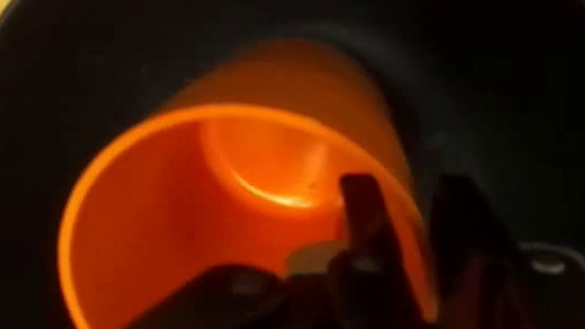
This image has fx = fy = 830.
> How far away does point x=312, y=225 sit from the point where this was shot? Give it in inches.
9.7 inches.
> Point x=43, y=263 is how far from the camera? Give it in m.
0.228 meters.
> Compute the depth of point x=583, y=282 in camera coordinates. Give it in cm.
12.5 centimeters.
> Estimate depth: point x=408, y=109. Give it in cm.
23.9 centimeters.
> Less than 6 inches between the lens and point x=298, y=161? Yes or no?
No.
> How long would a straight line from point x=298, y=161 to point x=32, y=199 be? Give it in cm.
7.6 centimeters.
